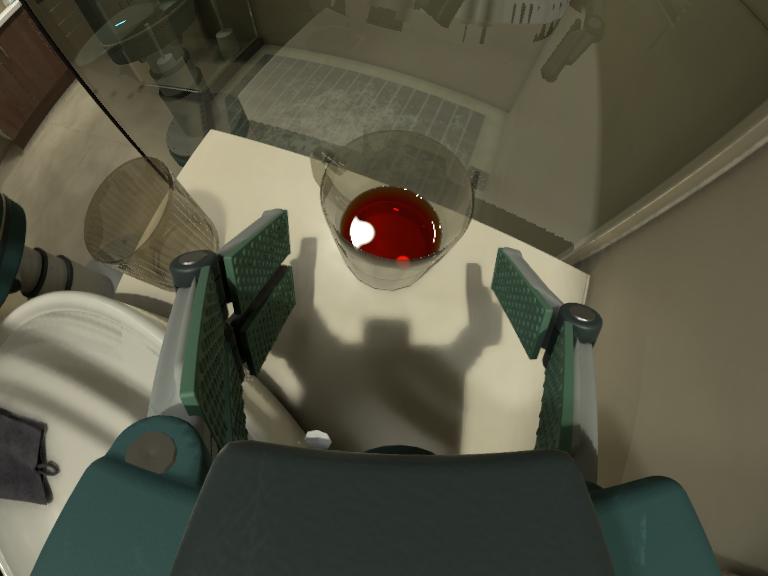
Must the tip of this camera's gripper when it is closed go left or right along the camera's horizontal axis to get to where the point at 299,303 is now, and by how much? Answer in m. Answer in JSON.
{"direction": "left", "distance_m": 0.072}

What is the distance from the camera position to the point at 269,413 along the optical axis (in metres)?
0.20

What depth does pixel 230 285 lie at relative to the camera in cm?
12.2

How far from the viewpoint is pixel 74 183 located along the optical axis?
1139 millimetres

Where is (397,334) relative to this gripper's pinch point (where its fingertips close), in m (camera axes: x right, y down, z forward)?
(0.006, 0.043, 0.085)

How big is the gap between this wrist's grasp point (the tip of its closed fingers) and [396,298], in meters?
0.09

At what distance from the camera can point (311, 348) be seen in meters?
0.26

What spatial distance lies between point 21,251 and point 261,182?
28.21 inches

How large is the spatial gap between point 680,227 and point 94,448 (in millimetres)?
586

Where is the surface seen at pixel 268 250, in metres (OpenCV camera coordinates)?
(-0.055, -0.018, 0.153)

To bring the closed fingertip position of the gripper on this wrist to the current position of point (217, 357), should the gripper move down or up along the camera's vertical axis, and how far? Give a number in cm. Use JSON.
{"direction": "down", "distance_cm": 2.8}

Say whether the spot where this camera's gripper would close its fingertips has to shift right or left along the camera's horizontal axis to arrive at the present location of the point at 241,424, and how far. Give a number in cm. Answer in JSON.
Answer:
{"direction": "left", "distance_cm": 5.5}

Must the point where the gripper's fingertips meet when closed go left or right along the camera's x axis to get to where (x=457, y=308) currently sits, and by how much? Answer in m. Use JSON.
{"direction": "right", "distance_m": 0.055}

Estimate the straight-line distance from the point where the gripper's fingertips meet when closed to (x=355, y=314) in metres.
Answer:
0.10

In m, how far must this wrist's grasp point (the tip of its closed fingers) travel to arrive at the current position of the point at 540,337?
0.08

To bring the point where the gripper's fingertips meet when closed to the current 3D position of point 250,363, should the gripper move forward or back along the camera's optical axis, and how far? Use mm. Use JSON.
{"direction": "back", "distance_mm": 35}

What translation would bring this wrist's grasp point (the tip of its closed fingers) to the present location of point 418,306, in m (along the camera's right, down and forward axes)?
(0.023, 0.022, 0.092)

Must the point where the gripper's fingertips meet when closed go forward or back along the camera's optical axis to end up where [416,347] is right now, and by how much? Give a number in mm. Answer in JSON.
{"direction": "forward", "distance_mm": 84}

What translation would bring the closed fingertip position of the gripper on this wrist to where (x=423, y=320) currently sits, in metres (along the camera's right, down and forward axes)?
(0.027, 0.033, 0.089)

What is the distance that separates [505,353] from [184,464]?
0.845 feet
